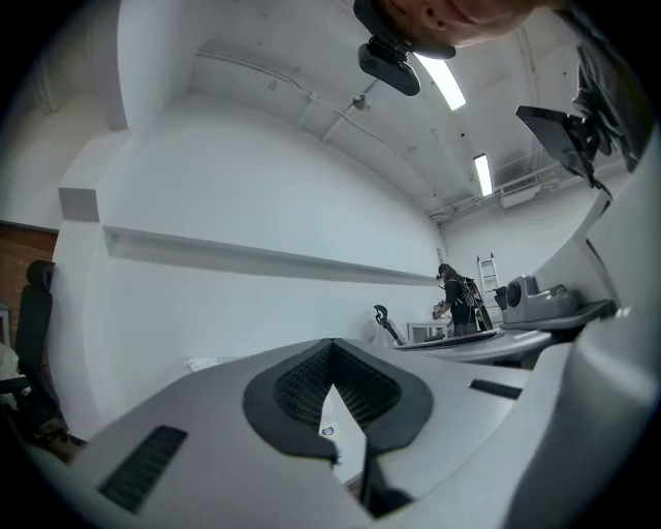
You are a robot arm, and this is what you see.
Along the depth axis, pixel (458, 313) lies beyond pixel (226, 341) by 74.5 centimetres.
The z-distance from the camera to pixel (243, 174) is 98.7 centimetres.
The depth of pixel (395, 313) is 191.2 centimetres.
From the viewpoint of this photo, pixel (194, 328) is 75.0 centimetres away.
